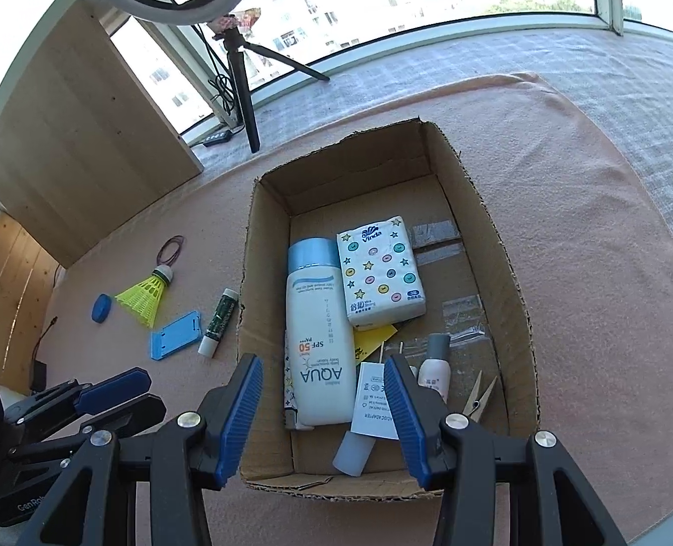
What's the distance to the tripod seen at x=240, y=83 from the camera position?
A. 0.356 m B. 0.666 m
A
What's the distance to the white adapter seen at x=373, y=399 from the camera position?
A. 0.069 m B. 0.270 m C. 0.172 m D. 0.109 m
C
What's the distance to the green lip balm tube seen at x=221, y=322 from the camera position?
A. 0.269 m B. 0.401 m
A
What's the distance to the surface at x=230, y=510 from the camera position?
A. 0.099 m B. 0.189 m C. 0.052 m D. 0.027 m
B
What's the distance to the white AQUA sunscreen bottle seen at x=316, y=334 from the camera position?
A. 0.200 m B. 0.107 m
A
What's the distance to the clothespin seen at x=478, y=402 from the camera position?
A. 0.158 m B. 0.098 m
A
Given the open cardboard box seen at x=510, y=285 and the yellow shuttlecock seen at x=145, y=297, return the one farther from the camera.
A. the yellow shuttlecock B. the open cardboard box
A
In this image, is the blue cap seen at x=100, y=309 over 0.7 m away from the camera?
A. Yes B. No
B
